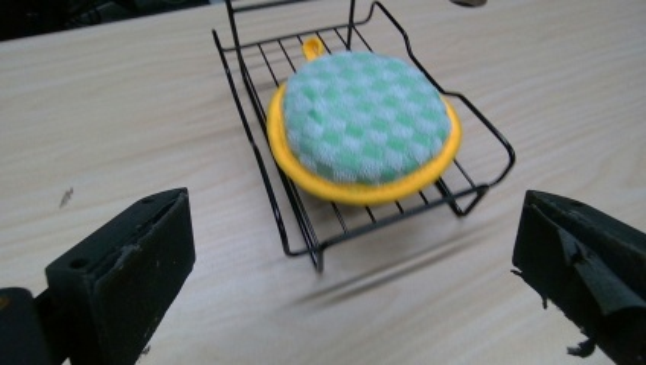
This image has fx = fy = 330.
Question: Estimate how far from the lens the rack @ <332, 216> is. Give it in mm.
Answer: 230 mm.

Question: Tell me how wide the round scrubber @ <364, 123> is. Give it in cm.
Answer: 11.6 cm.

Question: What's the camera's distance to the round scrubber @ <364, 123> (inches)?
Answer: 7.6 in.

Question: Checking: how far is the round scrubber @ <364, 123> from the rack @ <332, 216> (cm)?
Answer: 7.1 cm.

